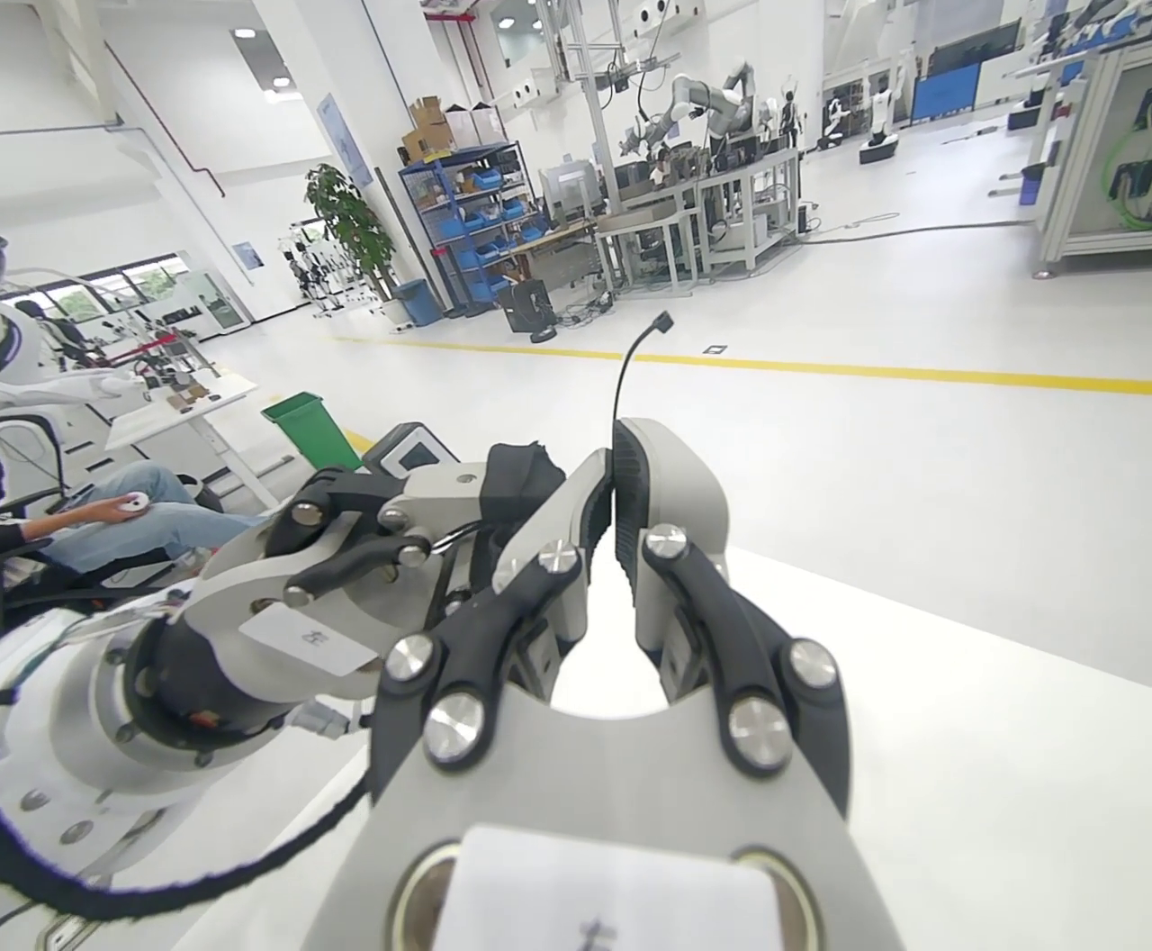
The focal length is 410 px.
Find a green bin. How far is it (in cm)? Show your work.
Location: (301, 414)
Edges: (299, 449), (331, 418)
Span in the image = √((331 - 299)² + (449 - 418)²) = 45 px
Real span ≈ 24.2 cm
Depth = focal length · real span / span in the image = 410 · 24.2 / 45 = 220.5 cm
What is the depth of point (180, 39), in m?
4.701
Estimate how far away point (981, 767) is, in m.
0.263
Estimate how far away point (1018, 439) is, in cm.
129.3
